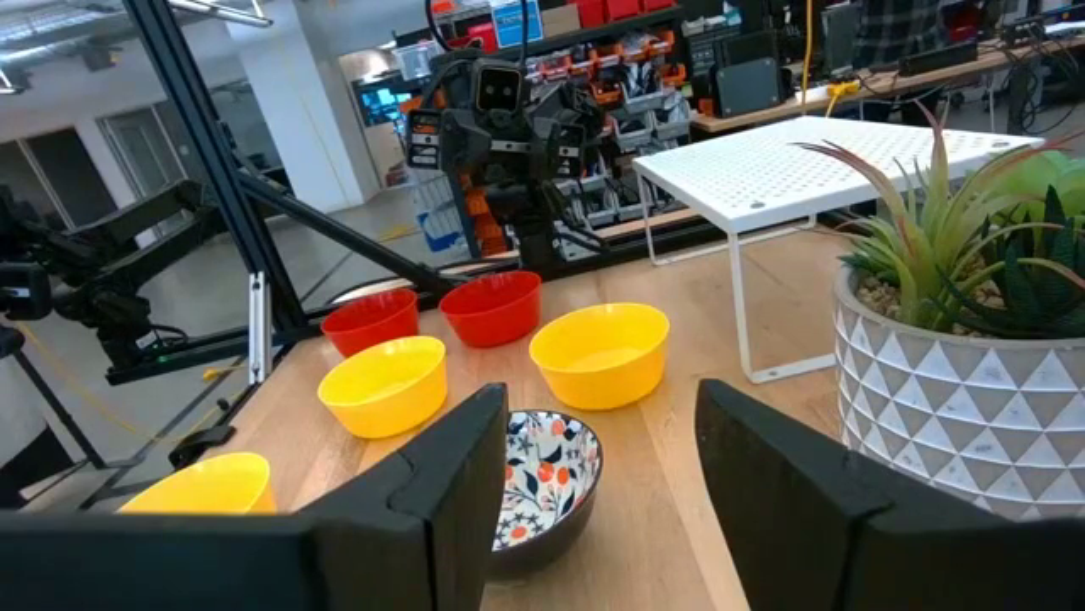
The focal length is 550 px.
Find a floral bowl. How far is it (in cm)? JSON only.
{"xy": [551, 443], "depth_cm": 34.4}
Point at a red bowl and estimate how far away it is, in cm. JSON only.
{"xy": [495, 314], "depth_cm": 58.6}
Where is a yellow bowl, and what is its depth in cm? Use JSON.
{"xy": [600, 347], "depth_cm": 52.1}
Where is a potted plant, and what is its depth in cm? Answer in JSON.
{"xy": [958, 280], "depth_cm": 22.3}
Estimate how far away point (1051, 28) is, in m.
2.090
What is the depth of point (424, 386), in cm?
47.5
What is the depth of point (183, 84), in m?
0.638
